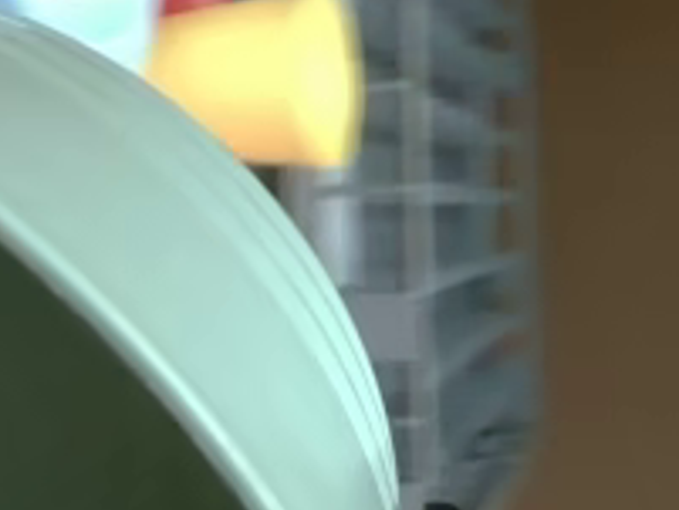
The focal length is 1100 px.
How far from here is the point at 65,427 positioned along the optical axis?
11.5 centimetres

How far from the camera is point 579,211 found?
111.7 centimetres

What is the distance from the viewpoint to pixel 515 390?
1005mm

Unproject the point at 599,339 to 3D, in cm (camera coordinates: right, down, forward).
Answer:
(26.6, 8.5, 111.3)

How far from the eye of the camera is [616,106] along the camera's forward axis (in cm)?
110.4

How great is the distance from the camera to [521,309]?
1.062 metres

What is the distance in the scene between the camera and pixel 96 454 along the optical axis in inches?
4.58

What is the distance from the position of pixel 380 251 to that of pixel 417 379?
0.066m

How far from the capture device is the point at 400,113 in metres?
0.542

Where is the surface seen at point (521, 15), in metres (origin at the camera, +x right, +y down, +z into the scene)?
(0.184, -0.242, 1.083)

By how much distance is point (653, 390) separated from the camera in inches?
43.26

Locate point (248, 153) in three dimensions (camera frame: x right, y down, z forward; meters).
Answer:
(-0.036, -0.042, 0.446)

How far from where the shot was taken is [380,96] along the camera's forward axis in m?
0.545
